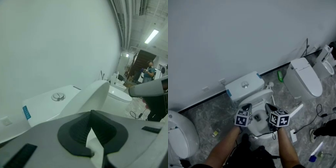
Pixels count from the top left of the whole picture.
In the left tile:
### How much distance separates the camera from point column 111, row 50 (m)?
1.647m.

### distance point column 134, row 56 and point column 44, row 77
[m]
5.321m.

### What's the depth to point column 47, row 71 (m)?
0.470m.

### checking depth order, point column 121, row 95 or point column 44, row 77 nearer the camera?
Point column 44, row 77.

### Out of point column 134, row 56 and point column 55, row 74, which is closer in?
Point column 55, row 74.

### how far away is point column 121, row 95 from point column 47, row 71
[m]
1.075m.

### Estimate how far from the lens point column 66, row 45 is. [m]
0.507m.

